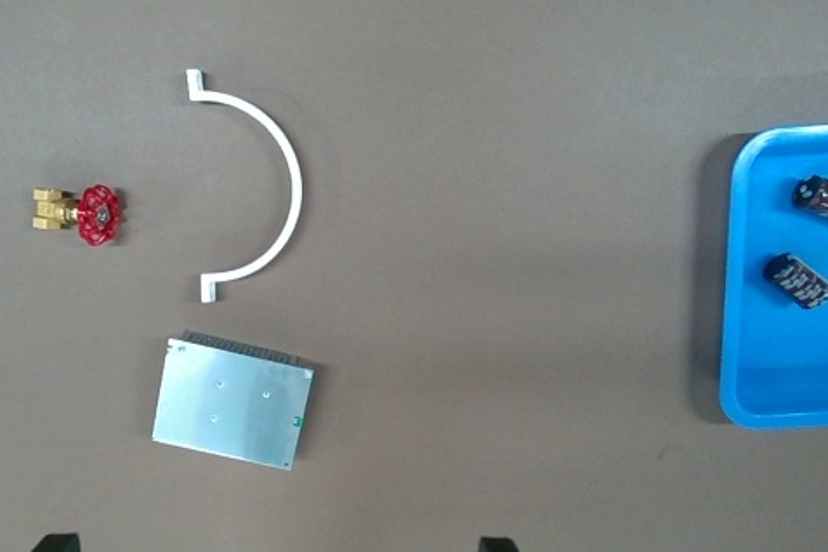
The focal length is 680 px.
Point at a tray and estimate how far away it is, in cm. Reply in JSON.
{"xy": [795, 365], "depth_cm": 61.6}
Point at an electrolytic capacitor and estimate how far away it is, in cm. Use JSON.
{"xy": [785, 269], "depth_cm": 57.0}
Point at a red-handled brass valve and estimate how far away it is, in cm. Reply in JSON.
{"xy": [94, 212], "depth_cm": 56.8}
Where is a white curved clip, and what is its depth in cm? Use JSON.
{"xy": [198, 94], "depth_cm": 56.2}
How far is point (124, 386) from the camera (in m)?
0.642
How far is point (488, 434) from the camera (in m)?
0.642
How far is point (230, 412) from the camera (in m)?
0.604
